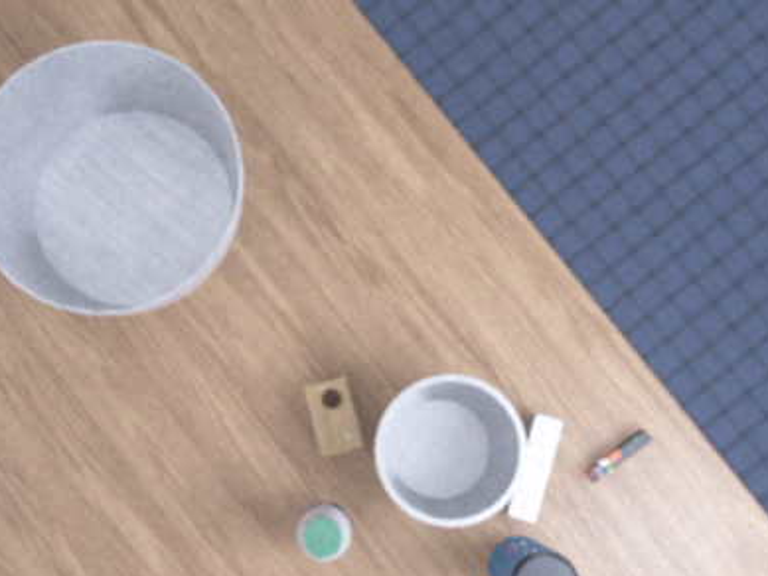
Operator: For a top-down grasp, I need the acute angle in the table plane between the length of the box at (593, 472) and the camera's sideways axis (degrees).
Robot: 37
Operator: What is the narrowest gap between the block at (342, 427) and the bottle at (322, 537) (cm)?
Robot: 3.7
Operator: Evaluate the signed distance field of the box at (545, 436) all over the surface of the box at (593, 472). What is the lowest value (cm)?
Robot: 3.4
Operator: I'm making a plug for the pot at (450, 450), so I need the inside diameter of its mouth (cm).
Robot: 10.9
